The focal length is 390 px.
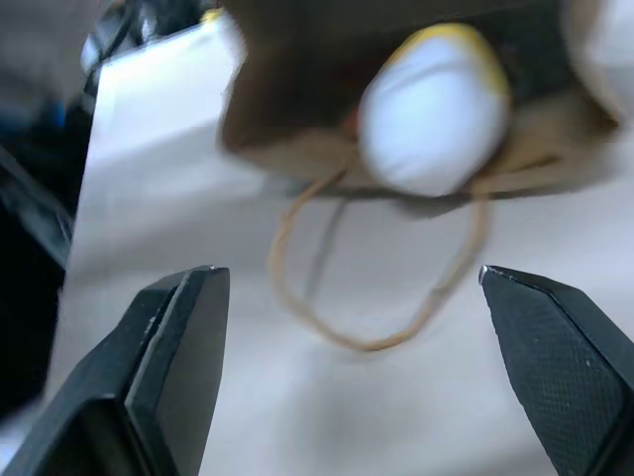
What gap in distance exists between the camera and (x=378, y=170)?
0.568 feet

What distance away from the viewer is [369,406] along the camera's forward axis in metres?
0.130

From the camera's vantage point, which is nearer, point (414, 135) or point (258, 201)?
point (414, 135)

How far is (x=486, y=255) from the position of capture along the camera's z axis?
16.0cm

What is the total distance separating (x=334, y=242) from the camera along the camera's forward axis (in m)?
0.194

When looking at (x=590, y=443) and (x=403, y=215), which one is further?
(x=403, y=215)

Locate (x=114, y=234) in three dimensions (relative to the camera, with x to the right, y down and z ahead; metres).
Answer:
(-0.140, -0.004, 0.270)

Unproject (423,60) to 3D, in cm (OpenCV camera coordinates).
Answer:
(4.7, -7.8, 16.9)

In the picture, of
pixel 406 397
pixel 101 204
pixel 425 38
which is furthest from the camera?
pixel 101 204

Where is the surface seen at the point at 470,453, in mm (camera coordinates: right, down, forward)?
(42, 58, 106)

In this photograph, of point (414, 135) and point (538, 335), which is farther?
point (414, 135)

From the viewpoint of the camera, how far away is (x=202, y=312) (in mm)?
75

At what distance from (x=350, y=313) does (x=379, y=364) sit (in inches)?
1.04

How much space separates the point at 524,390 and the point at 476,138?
0.376 ft

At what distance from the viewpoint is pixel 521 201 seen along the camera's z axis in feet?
0.576

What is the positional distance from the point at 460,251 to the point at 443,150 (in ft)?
0.143

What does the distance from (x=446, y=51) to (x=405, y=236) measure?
0.275 ft

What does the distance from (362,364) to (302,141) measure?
0.128 meters

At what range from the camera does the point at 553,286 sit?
0.077 m

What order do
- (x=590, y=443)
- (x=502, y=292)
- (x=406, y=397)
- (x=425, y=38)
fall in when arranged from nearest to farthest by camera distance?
(x=590, y=443)
(x=502, y=292)
(x=406, y=397)
(x=425, y=38)

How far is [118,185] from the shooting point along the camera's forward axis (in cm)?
32.8

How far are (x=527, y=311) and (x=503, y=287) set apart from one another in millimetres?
11

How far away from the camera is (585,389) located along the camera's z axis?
6.3cm
